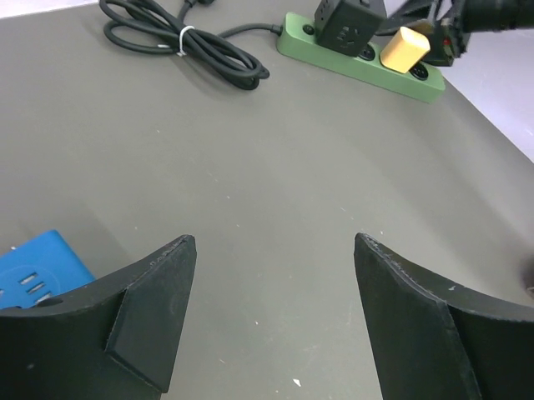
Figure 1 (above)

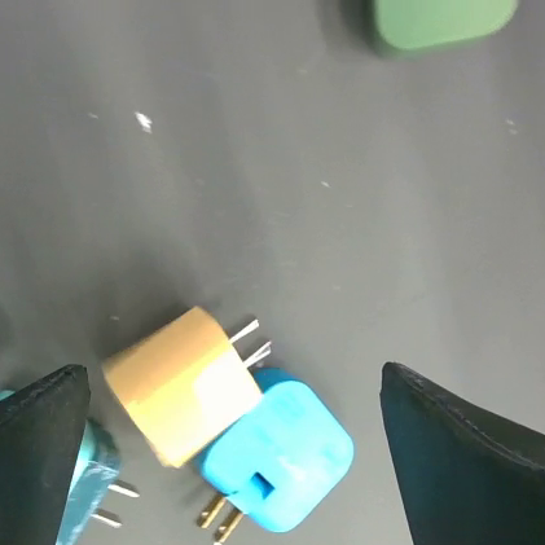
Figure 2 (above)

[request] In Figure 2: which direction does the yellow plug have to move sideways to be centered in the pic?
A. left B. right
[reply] B. right
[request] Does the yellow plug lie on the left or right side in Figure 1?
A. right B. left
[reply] A. right
